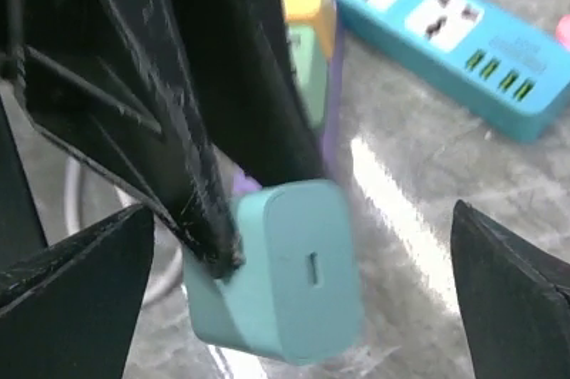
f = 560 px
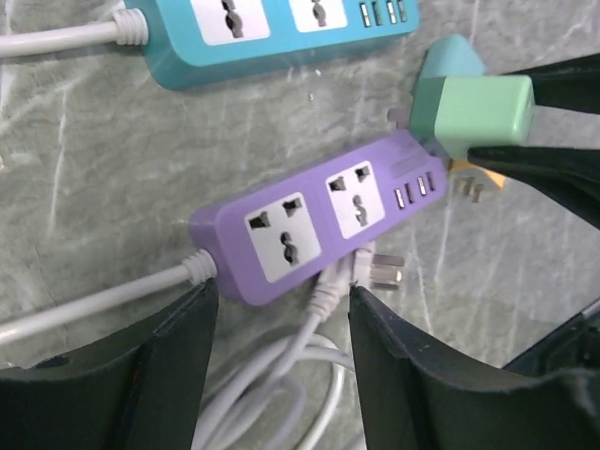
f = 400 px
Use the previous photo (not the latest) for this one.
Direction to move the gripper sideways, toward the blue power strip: right.
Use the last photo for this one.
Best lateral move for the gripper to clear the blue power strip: right.
